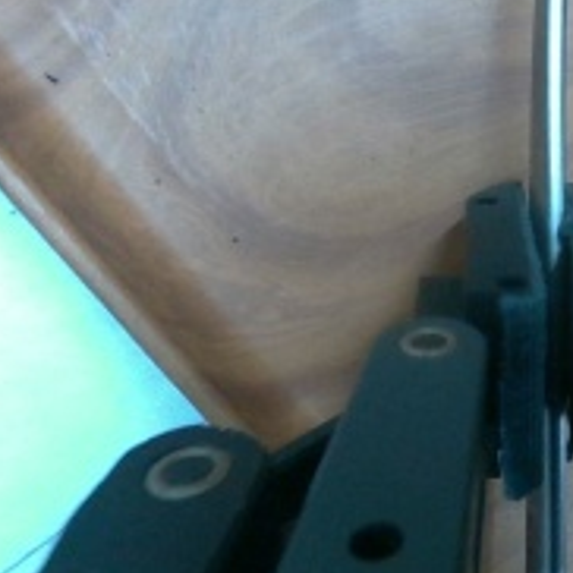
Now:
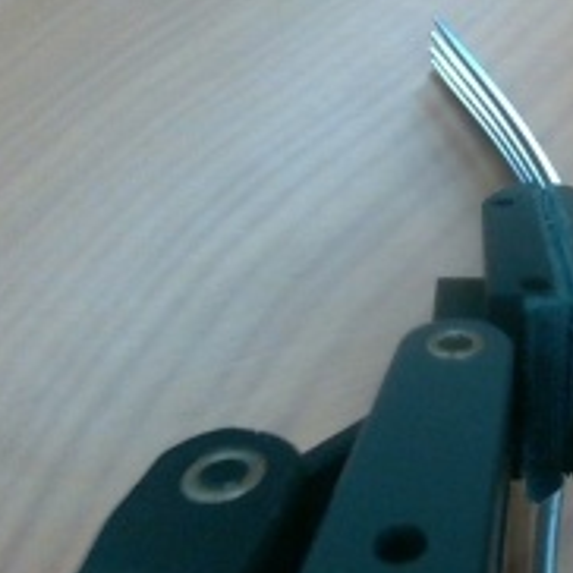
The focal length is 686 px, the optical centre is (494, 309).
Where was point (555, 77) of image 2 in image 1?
out of view
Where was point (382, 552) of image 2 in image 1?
on the gripper
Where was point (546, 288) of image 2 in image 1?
on the gripper
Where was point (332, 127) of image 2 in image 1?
out of view
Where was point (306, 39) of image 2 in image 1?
out of view
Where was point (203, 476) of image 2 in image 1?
on the gripper
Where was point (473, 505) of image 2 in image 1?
on the gripper
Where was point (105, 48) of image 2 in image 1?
out of view
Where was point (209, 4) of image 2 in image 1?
out of view
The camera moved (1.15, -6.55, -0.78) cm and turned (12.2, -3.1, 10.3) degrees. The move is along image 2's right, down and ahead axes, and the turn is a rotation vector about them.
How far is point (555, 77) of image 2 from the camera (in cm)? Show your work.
Match in image 1: out of view, so can't triangulate
Depth by eye: about 13.1 cm
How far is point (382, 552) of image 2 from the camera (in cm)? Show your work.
Match in image 1: it moves with the camera, so can't triangulate
Depth by eye: about 5.2 cm
